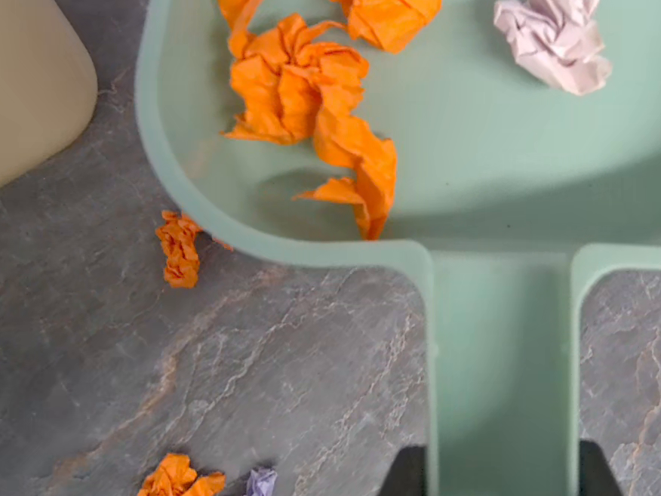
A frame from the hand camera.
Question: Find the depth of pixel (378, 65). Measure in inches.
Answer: about 5.1 inches

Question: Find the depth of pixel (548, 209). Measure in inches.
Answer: about 4.7 inches

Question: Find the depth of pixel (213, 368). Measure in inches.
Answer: about 14.0 inches

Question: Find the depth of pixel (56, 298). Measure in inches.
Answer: about 14.6 inches

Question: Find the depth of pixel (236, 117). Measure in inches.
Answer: about 5.2 inches

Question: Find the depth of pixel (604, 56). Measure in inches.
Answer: about 4.6 inches

